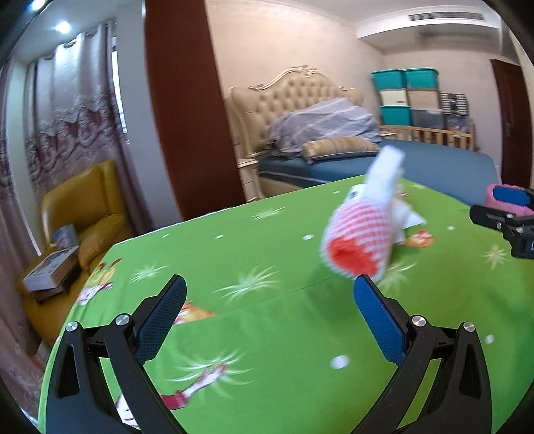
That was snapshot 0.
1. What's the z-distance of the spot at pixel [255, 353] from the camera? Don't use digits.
fifteen centimetres
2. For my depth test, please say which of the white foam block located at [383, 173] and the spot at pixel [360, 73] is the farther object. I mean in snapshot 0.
the spot at pixel [360, 73]
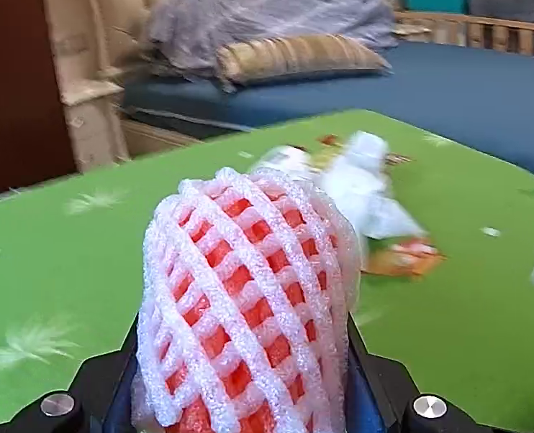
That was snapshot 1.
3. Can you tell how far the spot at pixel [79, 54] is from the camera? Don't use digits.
one hundred seventy-eight centimetres
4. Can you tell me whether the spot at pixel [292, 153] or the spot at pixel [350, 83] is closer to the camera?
the spot at pixel [292, 153]
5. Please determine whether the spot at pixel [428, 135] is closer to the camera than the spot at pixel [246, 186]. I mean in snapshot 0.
no
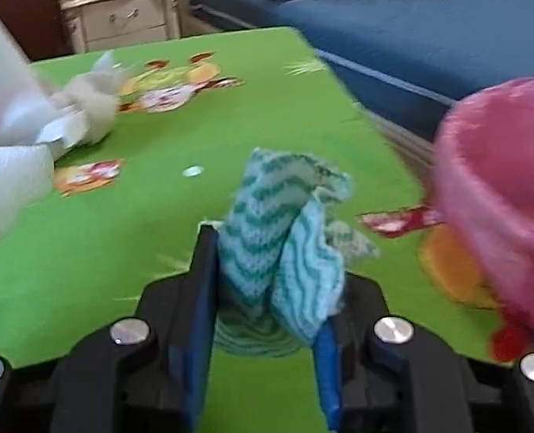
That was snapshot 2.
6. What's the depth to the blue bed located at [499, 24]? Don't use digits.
ninety-six centimetres
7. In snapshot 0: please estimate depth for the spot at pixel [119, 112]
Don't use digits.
one hundred eleven centimetres
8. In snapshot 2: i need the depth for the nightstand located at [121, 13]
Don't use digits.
one hundred fifty-nine centimetres
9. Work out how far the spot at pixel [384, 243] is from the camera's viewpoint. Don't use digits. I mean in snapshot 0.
eighteen centimetres
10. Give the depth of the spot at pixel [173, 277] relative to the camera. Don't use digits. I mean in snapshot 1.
ten centimetres
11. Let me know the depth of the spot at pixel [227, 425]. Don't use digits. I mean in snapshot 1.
eight centimetres
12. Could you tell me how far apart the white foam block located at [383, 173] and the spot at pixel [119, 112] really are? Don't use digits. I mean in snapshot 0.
one hundred seventy-five centimetres
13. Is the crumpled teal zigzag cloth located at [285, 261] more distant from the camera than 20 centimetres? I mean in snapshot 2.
no
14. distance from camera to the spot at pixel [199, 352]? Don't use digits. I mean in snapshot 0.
sixteen centimetres
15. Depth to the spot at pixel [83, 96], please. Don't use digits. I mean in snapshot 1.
one hundred fifty-two centimetres
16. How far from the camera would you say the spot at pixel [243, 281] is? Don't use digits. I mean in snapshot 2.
ten centimetres
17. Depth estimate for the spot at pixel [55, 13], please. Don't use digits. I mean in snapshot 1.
one hundred sixty-four centimetres
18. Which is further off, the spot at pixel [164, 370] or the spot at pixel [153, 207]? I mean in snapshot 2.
the spot at pixel [153, 207]
